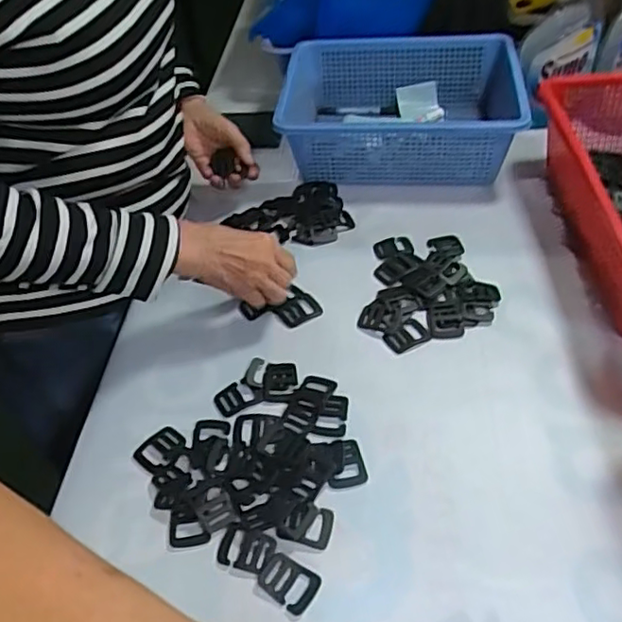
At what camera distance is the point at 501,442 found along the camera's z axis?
537mm

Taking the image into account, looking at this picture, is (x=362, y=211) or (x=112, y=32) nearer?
(x=112, y=32)

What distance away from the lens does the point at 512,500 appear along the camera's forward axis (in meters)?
0.501

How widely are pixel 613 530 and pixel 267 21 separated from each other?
2.669 ft

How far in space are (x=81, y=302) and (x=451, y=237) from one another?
0.422m

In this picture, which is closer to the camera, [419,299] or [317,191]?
[419,299]

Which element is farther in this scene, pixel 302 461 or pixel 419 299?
pixel 419 299

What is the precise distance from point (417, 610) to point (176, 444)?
9.80 inches

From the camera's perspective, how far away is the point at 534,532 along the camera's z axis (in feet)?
1.585

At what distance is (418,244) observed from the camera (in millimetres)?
719

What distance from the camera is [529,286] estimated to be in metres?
0.667

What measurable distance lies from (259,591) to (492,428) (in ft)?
0.790

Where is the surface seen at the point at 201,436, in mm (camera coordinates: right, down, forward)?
(-100, 115, 565)

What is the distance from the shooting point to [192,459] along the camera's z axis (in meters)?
0.547

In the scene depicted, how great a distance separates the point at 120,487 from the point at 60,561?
0.285 m

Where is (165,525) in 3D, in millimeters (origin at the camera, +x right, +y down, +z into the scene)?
(-121, 178, 514)

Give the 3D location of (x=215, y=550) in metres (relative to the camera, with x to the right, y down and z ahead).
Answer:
(-0.077, 0.192, 0.495)

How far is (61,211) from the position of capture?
489 mm

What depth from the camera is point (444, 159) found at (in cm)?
76.9

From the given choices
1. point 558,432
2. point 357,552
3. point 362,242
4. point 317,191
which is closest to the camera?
point 357,552

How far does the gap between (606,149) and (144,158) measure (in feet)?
1.852

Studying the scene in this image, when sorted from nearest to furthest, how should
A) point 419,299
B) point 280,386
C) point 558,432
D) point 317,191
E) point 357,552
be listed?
point 357,552 < point 558,432 < point 280,386 < point 419,299 < point 317,191

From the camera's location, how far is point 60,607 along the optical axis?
253 millimetres
